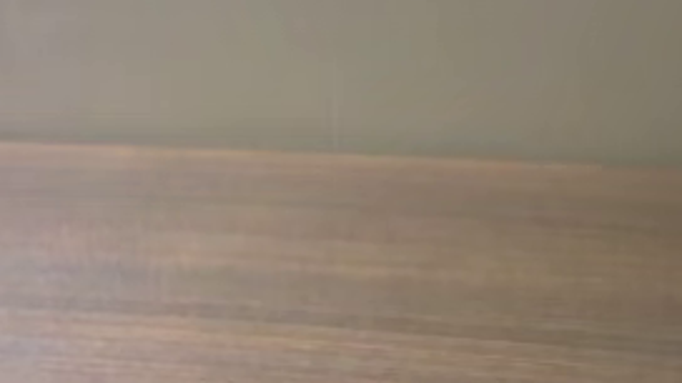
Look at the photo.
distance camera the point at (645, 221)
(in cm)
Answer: 51.4
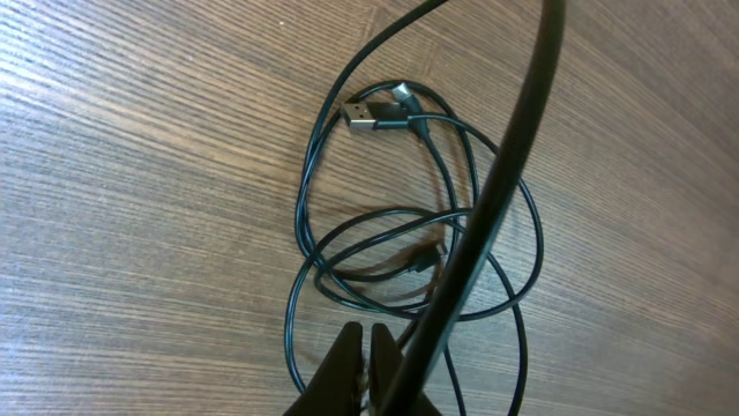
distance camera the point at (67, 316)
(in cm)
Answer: 14.9
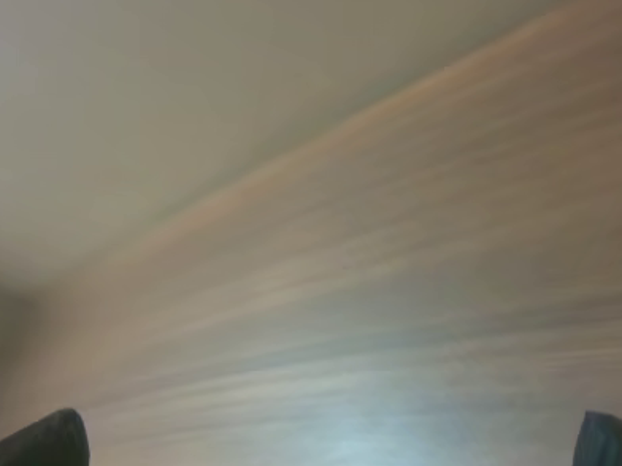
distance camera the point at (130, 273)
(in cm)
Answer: 75.3
